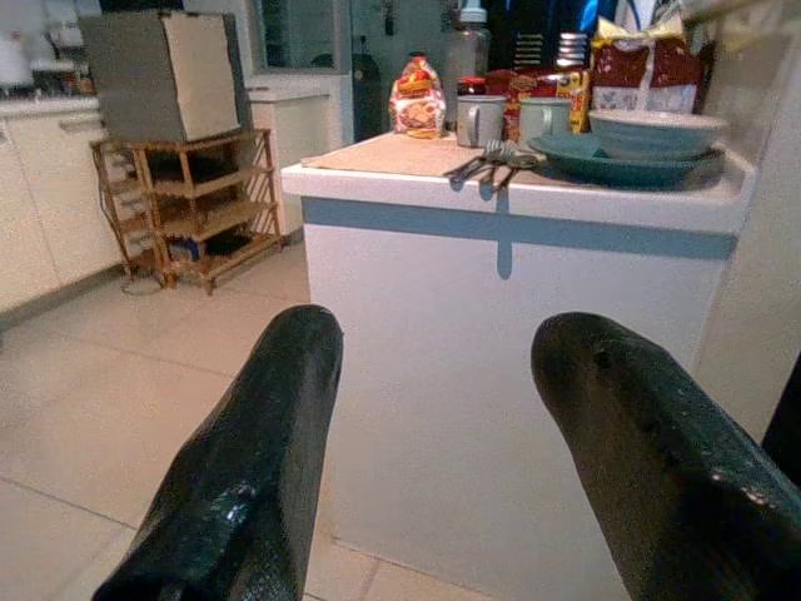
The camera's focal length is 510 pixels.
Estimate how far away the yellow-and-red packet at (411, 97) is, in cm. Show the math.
Actual size ≈ 9.6 cm
Endpoints: (390, 101), (442, 93)
Size in the image = sqrt((442 - 390)^2 + (101 - 93)^2) = 53 px
Distance from the camera = focal length * actual size / size in the image = 510 * 9.6 / 53 = 92.4 cm
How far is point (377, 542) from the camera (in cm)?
95.5
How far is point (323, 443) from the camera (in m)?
0.091
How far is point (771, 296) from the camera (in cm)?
51.9
